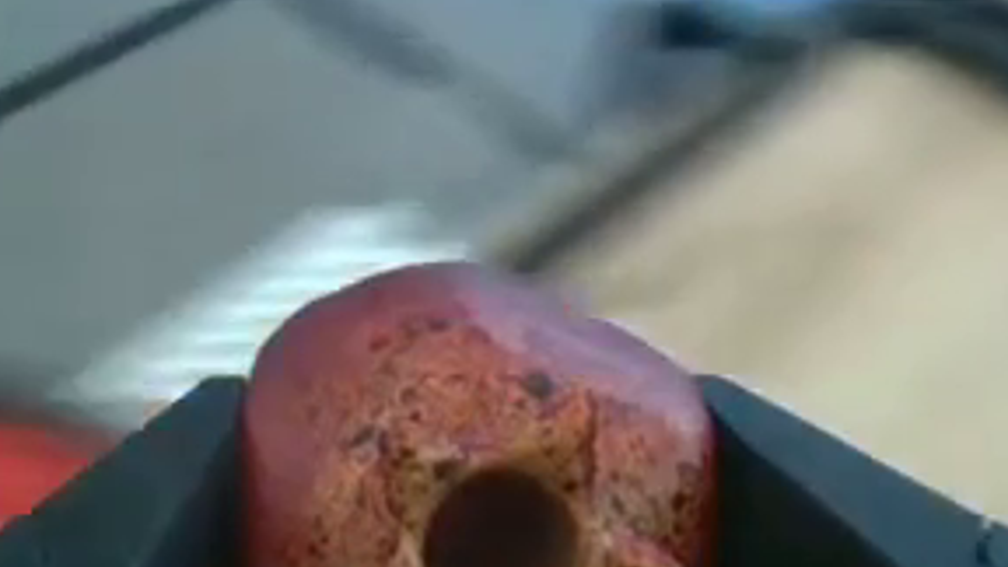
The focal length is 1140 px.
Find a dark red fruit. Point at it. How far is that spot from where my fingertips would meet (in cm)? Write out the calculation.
Where the fingertips would meet: pixel (481, 429), depth ~ 11.0 cm
Dark red fruit: pixel (481, 502), depth ~ 8.8 cm
Ahead = object depth - fingertip depth = 8.8 - 11.0 = -2.2 cm
Right of the fingertips ~ -0.2 cm
Down from the fingertips ~ 0.2 cm
Total distance = sqrt(ahead**2 + right**2 + down**2) = sqrt((-2.2)**2 + (-0.2)**2 + 0.2**2) = 2.2 cm
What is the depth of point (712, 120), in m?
0.656
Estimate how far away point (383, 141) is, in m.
1.957
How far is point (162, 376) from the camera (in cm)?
37.0
